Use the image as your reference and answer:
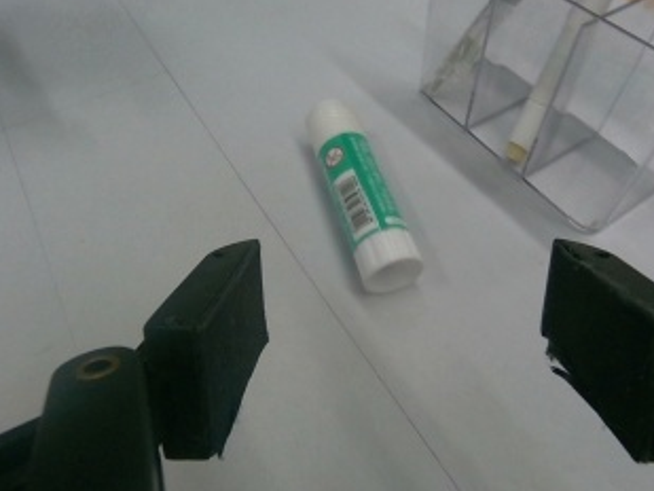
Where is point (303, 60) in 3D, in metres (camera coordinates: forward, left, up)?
(0.284, 0.014, 0.114)

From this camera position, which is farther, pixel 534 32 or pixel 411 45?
pixel 411 45

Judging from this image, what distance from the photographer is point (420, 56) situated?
11.08 inches

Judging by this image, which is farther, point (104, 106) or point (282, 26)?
point (282, 26)

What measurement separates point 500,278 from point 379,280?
0.054 meters

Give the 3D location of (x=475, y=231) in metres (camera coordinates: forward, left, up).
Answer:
(0.205, -0.067, 0.006)

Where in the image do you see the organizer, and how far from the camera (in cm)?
(593, 108), 16.4 cm

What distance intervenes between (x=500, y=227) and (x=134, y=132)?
0.196 m

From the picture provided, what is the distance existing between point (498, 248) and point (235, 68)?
0.189 meters

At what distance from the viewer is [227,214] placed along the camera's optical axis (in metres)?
0.219

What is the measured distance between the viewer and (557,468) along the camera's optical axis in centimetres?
14.9

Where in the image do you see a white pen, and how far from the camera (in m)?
(551,77), 0.174 m

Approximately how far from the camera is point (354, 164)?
7.80 inches

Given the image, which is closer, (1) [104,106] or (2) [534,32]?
(2) [534,32]

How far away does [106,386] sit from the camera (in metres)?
0.064

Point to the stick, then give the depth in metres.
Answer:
(365, 195), 0.188 metres

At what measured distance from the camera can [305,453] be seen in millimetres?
158

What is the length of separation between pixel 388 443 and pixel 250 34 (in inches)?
10.24

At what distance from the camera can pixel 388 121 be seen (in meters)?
0.249

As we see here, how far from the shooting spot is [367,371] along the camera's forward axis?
17.2 cm
